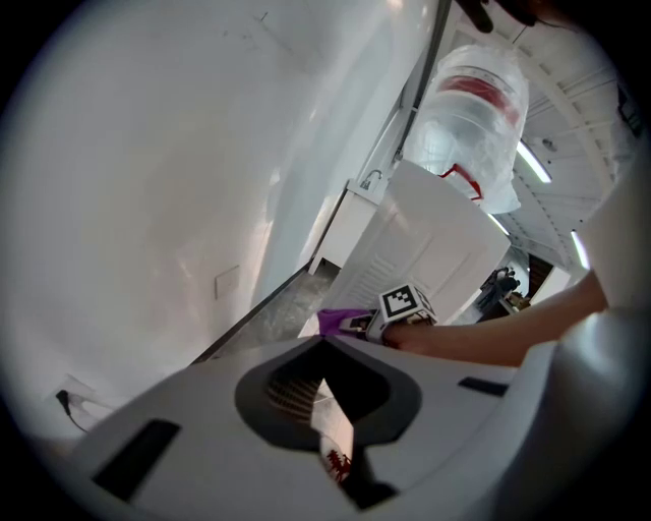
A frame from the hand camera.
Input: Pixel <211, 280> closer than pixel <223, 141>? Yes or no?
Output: no
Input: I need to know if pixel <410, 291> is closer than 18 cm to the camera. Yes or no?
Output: no
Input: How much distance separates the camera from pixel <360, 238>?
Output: 29.0 cm
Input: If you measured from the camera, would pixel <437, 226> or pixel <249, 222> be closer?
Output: pixel <437, 226>
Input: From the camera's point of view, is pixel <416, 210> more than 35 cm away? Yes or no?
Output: no
